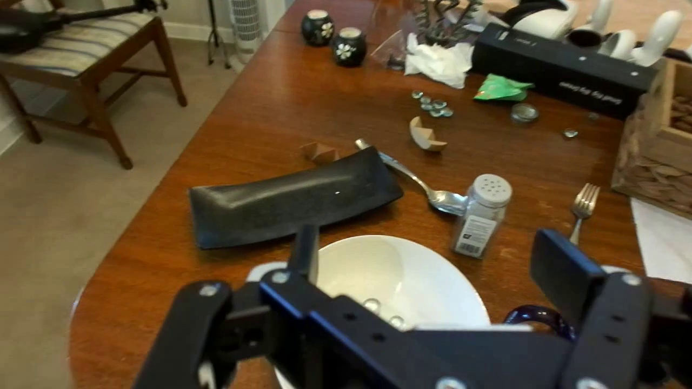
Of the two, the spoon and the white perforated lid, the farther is the spoon.
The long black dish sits 50.9 cm from the camera.
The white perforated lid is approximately 4.1 cm in width.
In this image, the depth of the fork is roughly 54.8 cm.
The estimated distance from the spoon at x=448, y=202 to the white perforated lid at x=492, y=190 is 10.8 cm.
